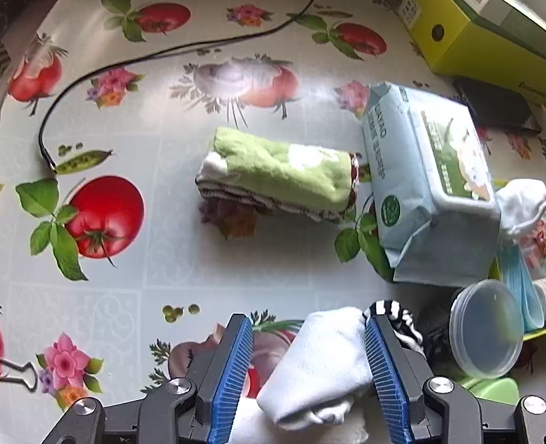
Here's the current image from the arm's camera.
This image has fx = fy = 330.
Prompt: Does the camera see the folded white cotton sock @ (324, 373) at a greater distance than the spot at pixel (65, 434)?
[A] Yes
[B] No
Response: A

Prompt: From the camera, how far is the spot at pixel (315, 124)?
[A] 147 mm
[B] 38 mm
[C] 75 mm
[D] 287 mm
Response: D

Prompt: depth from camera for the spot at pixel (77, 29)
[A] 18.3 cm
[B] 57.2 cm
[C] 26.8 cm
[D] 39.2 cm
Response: C

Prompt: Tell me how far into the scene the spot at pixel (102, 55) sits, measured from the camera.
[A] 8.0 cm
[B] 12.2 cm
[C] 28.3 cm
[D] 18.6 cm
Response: C

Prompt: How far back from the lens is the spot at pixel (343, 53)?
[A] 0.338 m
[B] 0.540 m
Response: A

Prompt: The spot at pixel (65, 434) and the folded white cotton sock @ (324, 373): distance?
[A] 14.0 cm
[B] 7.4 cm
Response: A

